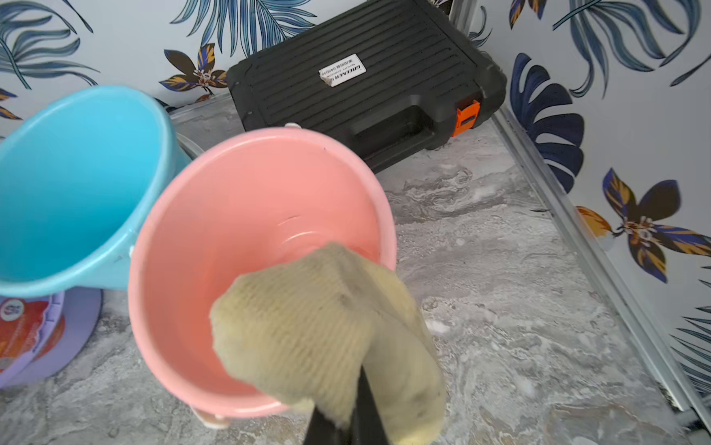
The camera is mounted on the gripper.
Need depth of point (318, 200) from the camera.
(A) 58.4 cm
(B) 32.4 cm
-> (B)
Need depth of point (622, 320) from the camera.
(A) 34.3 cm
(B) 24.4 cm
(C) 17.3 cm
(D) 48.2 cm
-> (A)
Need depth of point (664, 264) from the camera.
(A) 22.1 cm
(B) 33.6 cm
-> (B)
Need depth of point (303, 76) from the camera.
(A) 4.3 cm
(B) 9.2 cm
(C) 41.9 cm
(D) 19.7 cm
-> (C)
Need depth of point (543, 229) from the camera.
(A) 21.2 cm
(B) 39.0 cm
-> (B)
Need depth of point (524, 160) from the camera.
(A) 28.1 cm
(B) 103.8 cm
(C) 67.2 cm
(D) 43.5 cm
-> (D)
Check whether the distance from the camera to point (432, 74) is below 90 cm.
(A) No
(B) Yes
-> (B)
